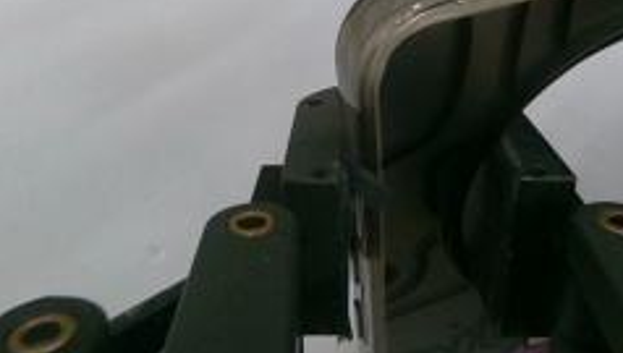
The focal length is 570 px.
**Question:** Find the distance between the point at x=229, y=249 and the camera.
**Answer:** approximately 7.0 centimeters

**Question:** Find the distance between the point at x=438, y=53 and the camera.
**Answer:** approximately 7.0 centimeters

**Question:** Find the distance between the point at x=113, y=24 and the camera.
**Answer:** approximately 26.1 centimeters

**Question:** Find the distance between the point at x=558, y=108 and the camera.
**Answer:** approximately 31.7 centimeters

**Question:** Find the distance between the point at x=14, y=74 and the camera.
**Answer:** approximately 23.7 centimeters

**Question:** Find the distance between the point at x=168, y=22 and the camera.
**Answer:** approximately 27.0 centimeters

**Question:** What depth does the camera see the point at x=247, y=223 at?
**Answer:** approximately 7.6 centimeters

